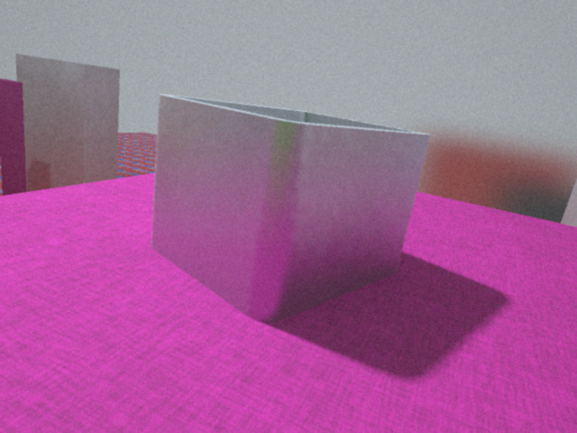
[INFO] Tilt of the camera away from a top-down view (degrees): 74
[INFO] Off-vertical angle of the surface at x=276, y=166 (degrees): 0
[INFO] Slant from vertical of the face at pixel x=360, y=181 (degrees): 0
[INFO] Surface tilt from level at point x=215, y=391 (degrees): 0
